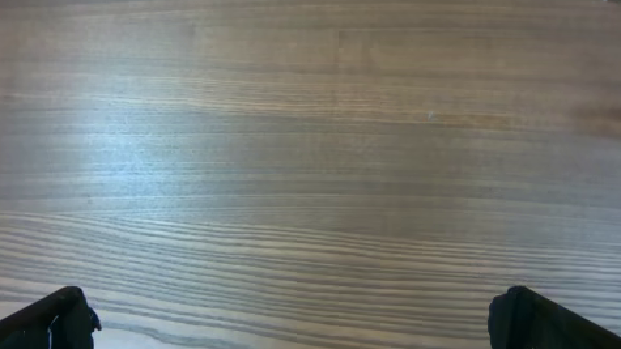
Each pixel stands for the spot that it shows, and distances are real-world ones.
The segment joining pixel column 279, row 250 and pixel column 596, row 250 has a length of 33 centimeters.
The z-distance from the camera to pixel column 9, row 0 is 48 centimeters.
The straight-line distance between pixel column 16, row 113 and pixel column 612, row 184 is 66 centimeters.
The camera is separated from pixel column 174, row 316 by 44 centimeters.
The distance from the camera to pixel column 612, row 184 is 46 centimeters.
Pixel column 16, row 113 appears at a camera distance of 47 centimeters.
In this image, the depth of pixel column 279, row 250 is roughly 45 centimeters.
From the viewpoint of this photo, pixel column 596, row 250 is 45 centimeters away.
